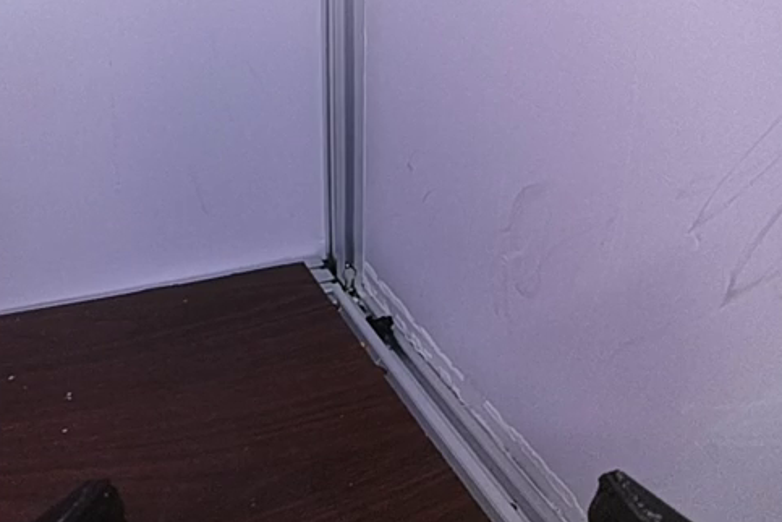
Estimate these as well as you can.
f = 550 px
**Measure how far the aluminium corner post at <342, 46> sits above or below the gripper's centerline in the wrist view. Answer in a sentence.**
From the hand camera's perspective, the aluminium corner post at <342, 46> is offset from the gripper centerline by 3.9 centimetres up.

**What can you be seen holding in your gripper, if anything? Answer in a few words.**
Nothing that can be seen

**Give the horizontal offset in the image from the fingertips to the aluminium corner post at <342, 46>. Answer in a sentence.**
To line the gripper up with the aluminium corner post at <342, 46>, it needs to move 0.7 centimetres left.

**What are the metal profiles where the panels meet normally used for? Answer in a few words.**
Building frames and supporting panels

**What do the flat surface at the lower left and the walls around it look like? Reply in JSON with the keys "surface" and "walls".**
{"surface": "dark brown wood-grain", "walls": "plain pale panels with a lilac tint"}

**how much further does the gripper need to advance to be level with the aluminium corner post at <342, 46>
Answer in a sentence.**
Measured along the approach axis, the fingertips are short of the aluminium corner post at <342, 46> by 44.3 centimetres.

